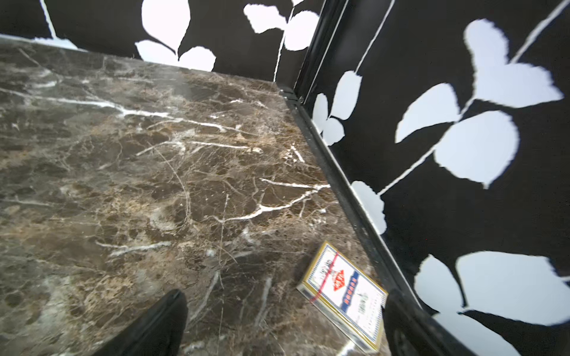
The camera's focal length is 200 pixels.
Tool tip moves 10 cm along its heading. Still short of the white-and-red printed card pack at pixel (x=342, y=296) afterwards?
nope

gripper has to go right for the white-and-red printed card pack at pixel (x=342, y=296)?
yep

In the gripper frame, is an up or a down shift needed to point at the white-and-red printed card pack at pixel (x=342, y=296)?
down

